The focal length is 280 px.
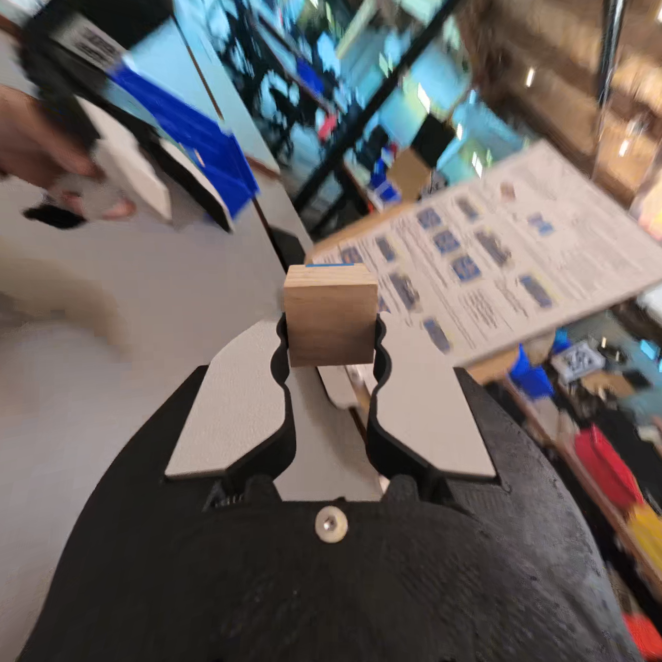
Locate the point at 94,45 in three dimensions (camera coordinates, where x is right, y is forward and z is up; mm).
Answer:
(-173, 203, 208)

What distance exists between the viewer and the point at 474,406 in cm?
7.8

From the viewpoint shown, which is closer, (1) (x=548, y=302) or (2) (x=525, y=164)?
(1) (x=548, y=302)

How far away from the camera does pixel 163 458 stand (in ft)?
0.212

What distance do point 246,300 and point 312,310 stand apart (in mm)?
411

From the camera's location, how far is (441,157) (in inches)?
65.99

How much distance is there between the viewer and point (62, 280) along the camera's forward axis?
1.027 ft

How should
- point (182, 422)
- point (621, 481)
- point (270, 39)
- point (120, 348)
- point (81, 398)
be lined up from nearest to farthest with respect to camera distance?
point (182, 422), point (81, 398), point (120, 348), point (621, 481), point (270, 39)

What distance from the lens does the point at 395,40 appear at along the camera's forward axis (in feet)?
16.175

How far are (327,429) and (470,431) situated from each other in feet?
1.334

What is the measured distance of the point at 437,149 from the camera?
5.544 feet

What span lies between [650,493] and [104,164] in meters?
2.638

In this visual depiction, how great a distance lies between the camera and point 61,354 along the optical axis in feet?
0.903

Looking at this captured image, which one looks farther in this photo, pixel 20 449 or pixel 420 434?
pixel 20 449

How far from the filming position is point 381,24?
483.6 centimetres

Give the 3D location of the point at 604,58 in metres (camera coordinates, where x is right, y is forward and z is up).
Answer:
(3.004, 3.046, 2.989)

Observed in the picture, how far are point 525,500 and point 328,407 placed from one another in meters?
0.438
